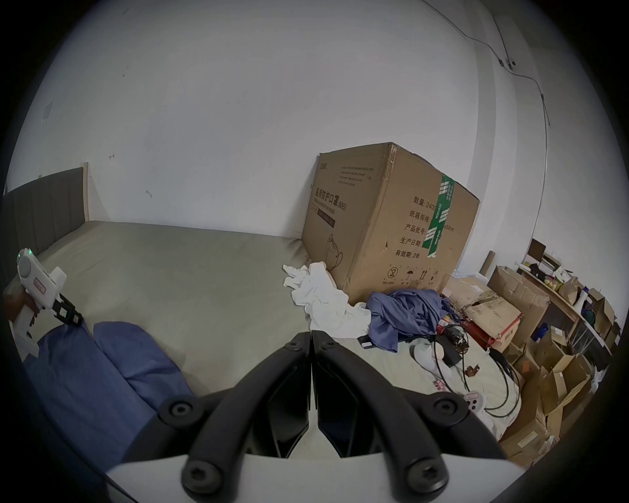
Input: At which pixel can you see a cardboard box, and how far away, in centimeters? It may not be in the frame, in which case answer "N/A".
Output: [390, 221], 47.0 cm
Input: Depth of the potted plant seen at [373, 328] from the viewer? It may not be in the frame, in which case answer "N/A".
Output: N/A
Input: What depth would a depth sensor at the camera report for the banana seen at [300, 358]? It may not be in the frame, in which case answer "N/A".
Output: N/A
